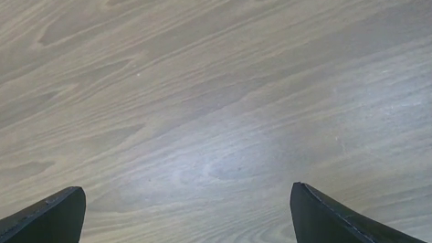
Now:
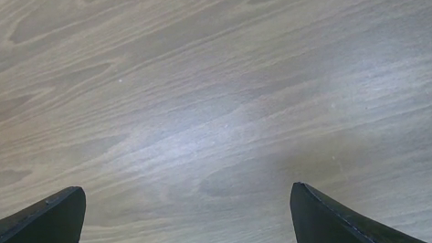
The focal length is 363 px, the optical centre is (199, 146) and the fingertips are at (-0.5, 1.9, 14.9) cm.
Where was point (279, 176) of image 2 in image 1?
[285, 158]
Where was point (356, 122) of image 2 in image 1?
[357, 105]
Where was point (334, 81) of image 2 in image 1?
[335, 67]
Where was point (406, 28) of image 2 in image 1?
[401, 16]
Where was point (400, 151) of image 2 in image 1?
[399, 129]
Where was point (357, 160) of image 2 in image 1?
[359, 139]
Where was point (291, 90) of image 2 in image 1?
[295, 77]
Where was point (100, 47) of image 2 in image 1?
[121, 46]
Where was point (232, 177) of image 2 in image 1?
[241, 160]
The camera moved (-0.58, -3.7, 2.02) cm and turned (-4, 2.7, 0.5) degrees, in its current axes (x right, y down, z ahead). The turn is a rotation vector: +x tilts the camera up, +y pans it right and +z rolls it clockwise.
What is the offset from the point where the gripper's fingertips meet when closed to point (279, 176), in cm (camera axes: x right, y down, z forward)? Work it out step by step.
In image 1: (285, 158)
Lens distortion: small
Corrected for the turn = (285, 158) rotated by (4, -2.7, -0.5) degrees = (267, 132)
Shift in y = 132 - 176 = -44 px
Pixels from centre = 132 - 146 = -14 px
Depth = (focal length · move down - pixels from centre · move ahead) / shift = (363 · (-3.7) - (-14) · 2.02) / (-44) = (-1343.1 - (-28.28)) / (-44) = -1314.82 / (-44) = 29.9 cm
Right of the camera = (x - centre x) · depth / focal length = (279 - 199) · 29.9 / 363 = 6.6 cm
Down from the camera = (y - centre y) · depth / focal length = (176 - 146) · 29.9 / 363 = 2.5 cm
From the fingertips = (right, down, depth) - fingertips = (6.6, 2.5, 29.9) - (-0.5, 1.9, 14.9) = (7.1, 0.6, 15.0) cm
Between the fingers? no
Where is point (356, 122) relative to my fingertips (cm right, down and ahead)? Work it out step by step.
In image 1: (357, 105)
Lens distortion: small
Corrected for the turn = (357, 105) rotated by (4, -2.7, -0.5) degrees = (338, 79)
Shift in y = 79 - 122 = -43 px
Pixels from centre = 79 - 146 = -67 px
Depth = (focal length · move down - pixels from centre · move ahead) / shift = (363 · (-3.7) - (-67) · 2.02) / (-43) = (-1343.1 - (-135.34)) / (-43) = -1207.76 / (-43) = 28.1 cm
Right of the camera = (x - centre x) · depth / focal length = (356 - 199) · 28.1 / 363 = 12.2 cm
Down from the camera = (y - centre y) · depth / focal length = (122 - 146) · 28.1 / 363 = -1.9 cm
From the fingertips = (right, down, depth) - fingertips = (12.2, -1.9, 28.1) - (-0.5, 1.9, 14.9) = (12.7, -3.8, 13.2) cm
Between the fingers? no
